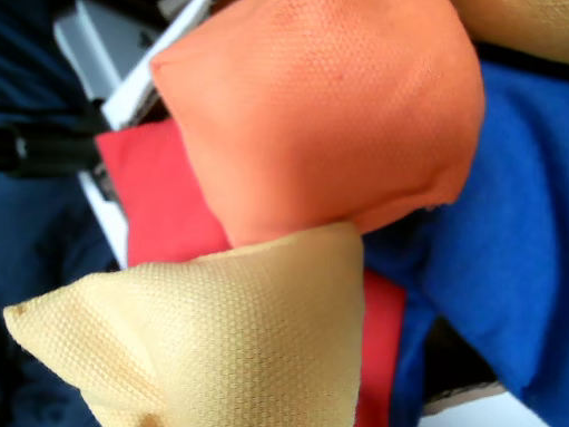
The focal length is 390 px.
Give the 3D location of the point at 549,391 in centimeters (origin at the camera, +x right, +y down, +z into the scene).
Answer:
(6.0, 4.0, 8.7)

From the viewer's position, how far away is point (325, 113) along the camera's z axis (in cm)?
7.3

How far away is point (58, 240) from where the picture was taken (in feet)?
1.277

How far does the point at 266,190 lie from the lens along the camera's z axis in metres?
0.080

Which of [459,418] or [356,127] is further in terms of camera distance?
[459,418]

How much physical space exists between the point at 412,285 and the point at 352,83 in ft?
0.201

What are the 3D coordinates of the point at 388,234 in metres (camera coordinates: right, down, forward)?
(0.027, 0.006, 0.103)

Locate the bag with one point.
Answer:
(237,365)

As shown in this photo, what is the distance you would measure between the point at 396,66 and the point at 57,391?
18.32 inches

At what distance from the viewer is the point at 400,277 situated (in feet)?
0.349

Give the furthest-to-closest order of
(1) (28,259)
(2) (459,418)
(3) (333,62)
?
(1) (28,259), (2) (459,418), (3) (333,62)

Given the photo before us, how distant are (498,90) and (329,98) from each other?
5.0 cm

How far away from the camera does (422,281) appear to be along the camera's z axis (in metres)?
0.104

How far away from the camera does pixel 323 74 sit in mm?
71

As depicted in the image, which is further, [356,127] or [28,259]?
[28,259]

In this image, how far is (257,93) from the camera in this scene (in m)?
0.073

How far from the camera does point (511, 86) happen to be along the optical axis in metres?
0.096
